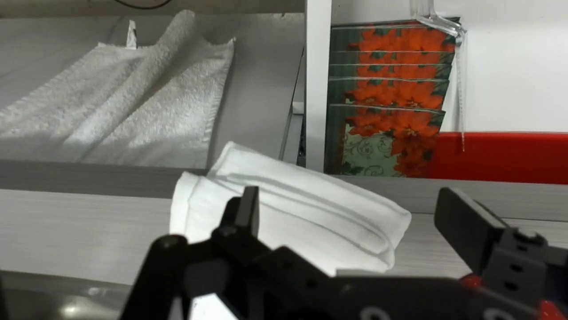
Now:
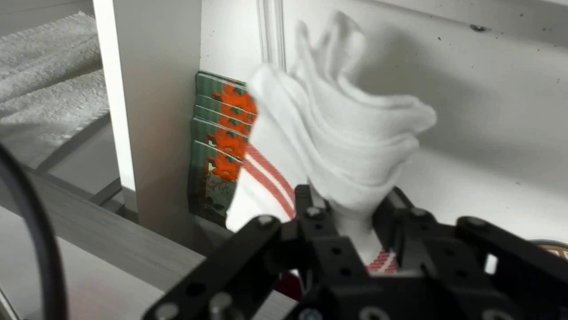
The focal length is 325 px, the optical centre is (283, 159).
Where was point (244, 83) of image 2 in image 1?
[385, 22]
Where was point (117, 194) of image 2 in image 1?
hidden
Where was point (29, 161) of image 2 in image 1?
[194, 168]
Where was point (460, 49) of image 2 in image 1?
out of view
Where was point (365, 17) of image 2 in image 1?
out of view
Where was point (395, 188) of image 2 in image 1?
on the gripper
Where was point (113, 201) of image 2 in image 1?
hidden
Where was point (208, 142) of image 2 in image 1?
[345, 101]
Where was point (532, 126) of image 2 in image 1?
out of view
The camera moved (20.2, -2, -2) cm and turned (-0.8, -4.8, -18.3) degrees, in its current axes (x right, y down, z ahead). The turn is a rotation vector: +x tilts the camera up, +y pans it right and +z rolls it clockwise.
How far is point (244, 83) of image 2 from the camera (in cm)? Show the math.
In image 1: (385, 22)
Lens distortion: small
With the camera's turn undone = (385, 22) rotated by (0.8, 4.8, 18.3) degrees = (457, 57)
Disparity in x = 457 − 244 = 213 px
Pixels from centre = 457 − 283 = 174 px
Depth = (focal length × move right − pixels from centre × move ahead) / disparity = (325 × 20.2 − 174 × (-2)) / 213 = (6565 − (-348)) / 213 = 6913 / 213 = 32.5 cm
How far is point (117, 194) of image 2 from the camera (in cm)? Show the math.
In image 1: hidden, so can't triangulate
Depth by eye ≈ 33.8 cm
